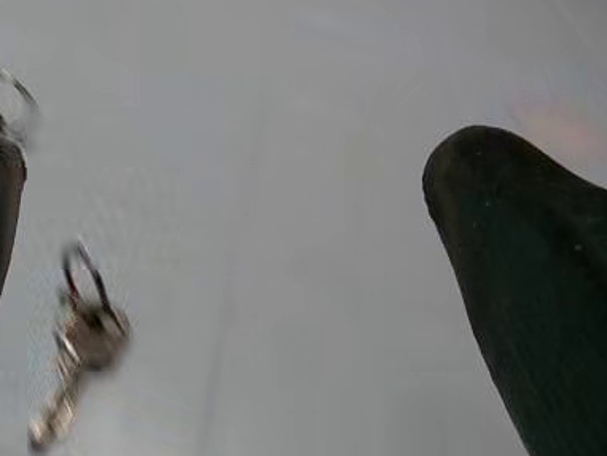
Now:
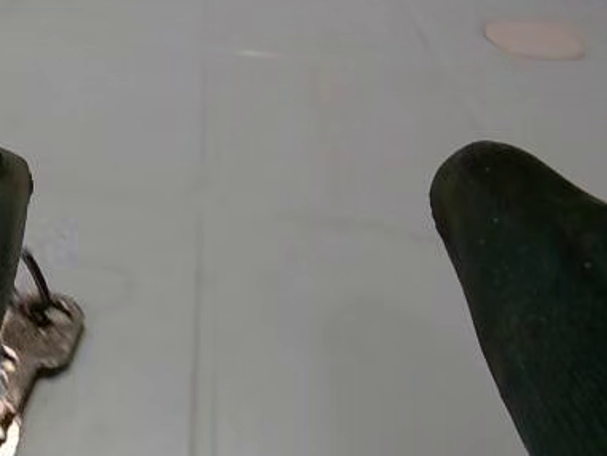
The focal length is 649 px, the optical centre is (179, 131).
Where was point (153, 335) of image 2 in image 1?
[182, 353]
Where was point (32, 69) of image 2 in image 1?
[108, 86]
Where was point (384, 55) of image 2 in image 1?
[422, 128]
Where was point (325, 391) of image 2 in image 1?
[312, 428]
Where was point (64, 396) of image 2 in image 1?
[105, 389]
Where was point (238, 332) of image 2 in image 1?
[250, 364]
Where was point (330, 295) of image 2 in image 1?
[331, 348]
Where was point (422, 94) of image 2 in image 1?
hidden
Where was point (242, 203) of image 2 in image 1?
[272, 250]
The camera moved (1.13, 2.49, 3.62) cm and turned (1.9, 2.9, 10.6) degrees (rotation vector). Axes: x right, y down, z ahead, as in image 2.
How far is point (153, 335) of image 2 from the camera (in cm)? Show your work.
Same point in image 1: (182, 353)
Lens distortion: small
Without the rotation = (182, 353) rotated by (-1.9, -2.9, -10.6) degrees = (192, 376)
Parallax in y = 376 - 335 = 41 px
Pixels from centre = 376 - 131 = 245 px
Depth = (focal length × move down - pixels from centre × move ahead) / parallax = (649 × 2.49 - 245 × 3.62) / 41 = (1616.01 - 886.9) / 41 = 729.11 / 41 = 17.8 cm
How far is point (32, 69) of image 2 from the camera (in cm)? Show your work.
Same point in image 1: (108, 86)
Lens distortion: small
Without the rotation = (108, 86) rotated by (-1.9, -2.9, -10.6) degrees = (70, 124)
Parallax in y = 124 - 69 = 55 px
Pixels from centre = 124 - 131 = -7 px
Depth = (focal length × move down - pixels from centre × move ahead) / parallax = (649 × 2.49 - (-7) × 3.62) / 55 = (1616.01 - (-25.34)) / 55 = 1641.35 / 55 = 29.8 cm
